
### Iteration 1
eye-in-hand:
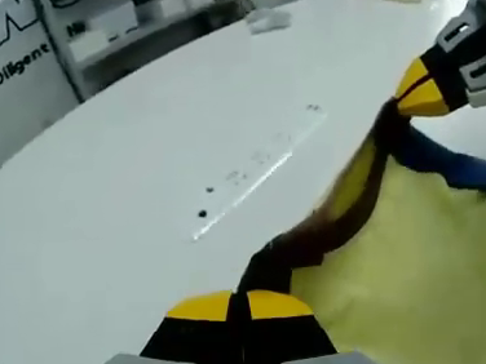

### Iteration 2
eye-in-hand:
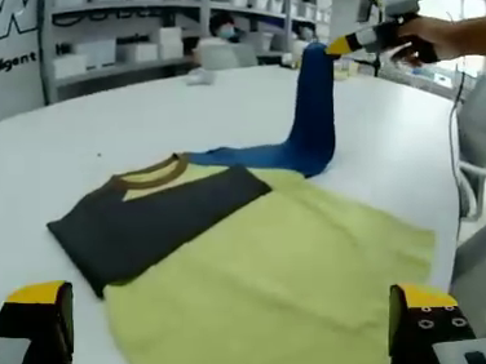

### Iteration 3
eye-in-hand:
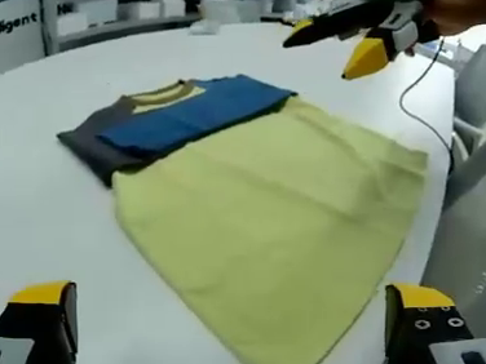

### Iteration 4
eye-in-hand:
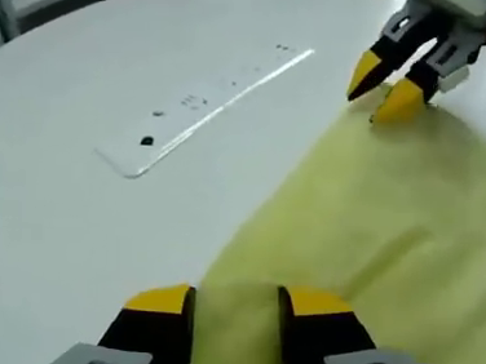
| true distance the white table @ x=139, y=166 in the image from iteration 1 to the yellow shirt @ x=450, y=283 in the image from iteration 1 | 390 mm |
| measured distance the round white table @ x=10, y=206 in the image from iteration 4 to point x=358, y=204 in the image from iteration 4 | 242 mm |
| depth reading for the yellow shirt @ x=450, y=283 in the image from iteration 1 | 160 mm |
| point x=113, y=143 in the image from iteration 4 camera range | 194 mm |
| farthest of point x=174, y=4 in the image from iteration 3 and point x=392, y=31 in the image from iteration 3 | point x=174, y=4 in the image from iteration 3 |
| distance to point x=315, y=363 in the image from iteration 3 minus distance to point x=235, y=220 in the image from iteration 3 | -92 mm |
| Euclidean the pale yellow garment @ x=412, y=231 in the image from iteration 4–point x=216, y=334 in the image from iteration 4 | 130 mm |
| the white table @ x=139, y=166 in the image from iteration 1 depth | 372 mm |
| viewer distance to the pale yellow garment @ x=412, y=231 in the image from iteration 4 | 150 mm |
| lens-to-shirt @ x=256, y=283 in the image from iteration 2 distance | 262 mm |
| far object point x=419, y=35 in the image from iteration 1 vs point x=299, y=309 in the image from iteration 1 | point x=419, y=35 in the image from iteration 1 |
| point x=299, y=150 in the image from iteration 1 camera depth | 329 mm |
